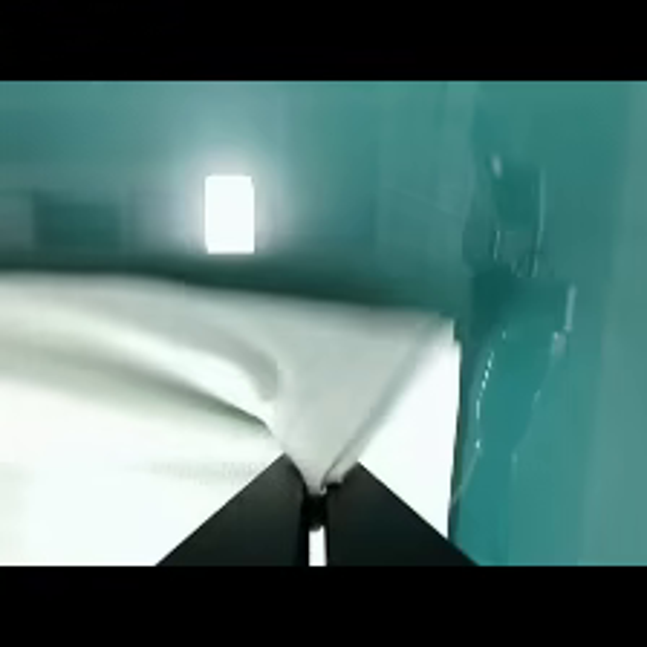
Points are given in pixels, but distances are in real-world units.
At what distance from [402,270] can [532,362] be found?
0.070 m

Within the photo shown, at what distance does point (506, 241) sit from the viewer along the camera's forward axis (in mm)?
271

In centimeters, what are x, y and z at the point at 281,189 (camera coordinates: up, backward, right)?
(7.0, -27.1, 0.0)

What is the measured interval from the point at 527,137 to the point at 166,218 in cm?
14.8

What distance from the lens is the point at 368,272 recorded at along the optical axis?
27.6 cm

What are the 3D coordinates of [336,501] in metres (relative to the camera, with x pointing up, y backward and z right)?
(-0.028, -0.131, 0.011)

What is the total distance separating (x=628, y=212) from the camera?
26.1cm

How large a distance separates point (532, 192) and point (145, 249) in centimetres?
16.0

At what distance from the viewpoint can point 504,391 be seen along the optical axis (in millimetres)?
290

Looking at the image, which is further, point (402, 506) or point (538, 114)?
point (538, 114)

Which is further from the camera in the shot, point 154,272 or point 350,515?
point 154,272

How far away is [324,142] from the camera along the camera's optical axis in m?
0.266

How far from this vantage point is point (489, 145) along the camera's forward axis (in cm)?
26.0

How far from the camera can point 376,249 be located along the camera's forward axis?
27.4 cm

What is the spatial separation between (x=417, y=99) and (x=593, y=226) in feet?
0.283

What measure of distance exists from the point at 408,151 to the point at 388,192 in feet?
0.056

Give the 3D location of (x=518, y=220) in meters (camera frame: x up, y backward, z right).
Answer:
(0.056, -0.267, 0.096)

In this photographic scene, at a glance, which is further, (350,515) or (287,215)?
(287,215)

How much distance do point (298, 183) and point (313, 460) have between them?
0.152 meters

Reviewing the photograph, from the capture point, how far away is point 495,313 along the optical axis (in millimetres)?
283

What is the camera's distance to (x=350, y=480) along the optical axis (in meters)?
0.137
